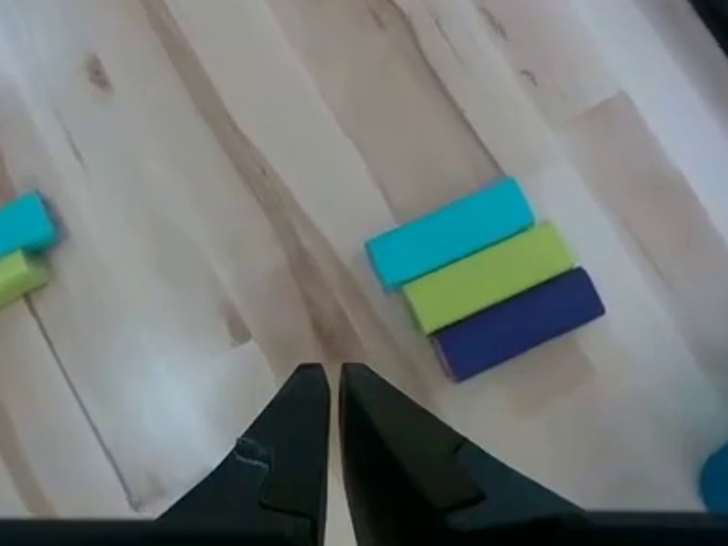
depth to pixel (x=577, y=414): 297 millimetres
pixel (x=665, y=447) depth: 299 millimetres
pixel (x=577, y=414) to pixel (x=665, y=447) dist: 43 millimetres
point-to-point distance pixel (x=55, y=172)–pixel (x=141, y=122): 49 millimetres
